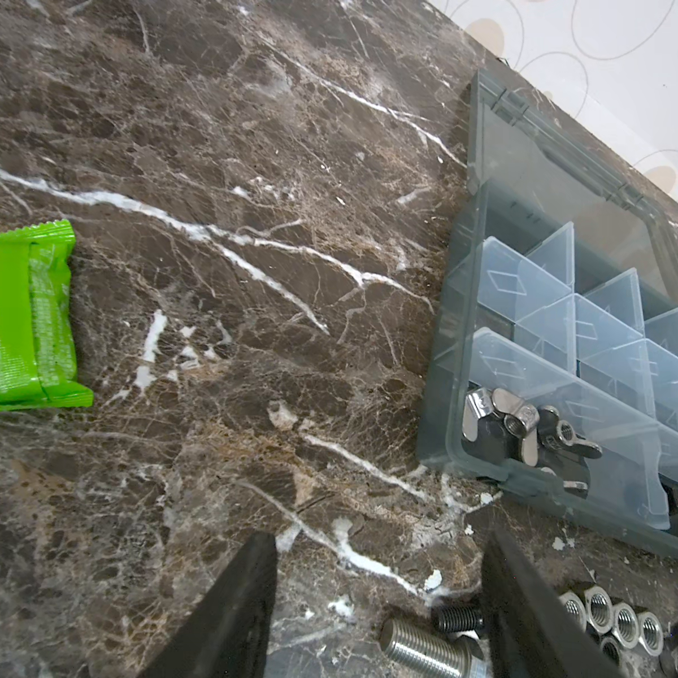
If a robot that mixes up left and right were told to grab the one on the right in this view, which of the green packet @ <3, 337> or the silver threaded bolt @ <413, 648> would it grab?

the green packet

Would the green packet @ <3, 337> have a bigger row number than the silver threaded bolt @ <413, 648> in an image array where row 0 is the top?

no

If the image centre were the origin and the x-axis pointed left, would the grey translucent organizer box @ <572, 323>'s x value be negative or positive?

negative

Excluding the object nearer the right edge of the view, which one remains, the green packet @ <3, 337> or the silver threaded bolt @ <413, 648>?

the green packet

